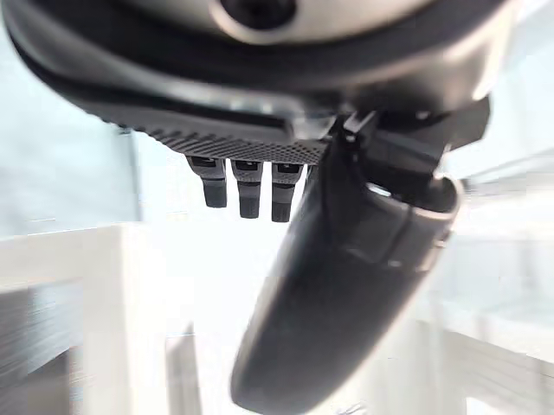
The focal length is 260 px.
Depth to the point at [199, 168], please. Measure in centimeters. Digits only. 11.6
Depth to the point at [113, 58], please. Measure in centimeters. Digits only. 5.4
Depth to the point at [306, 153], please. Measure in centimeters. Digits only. 8.0
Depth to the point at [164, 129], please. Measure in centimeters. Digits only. 6.7
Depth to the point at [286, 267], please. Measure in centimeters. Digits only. 6.8
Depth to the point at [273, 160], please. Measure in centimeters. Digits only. 8.7
